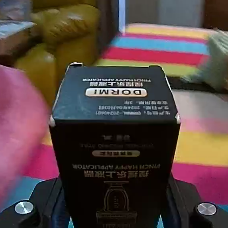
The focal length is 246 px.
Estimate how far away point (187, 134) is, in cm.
24.3
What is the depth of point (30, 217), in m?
0.068
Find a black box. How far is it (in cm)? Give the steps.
Position in the image: (116, 153)
Edges: (55, 154), (173, 157)
Span in pixels = √((173 − 55)² + (157 − 154)²) = 118 px
Real span ≈ 3.7 cm
Distance = focal length × real span / span in pixels = 246 × 3.7 / 118 = 7.7 cm
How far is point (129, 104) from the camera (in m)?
0.073
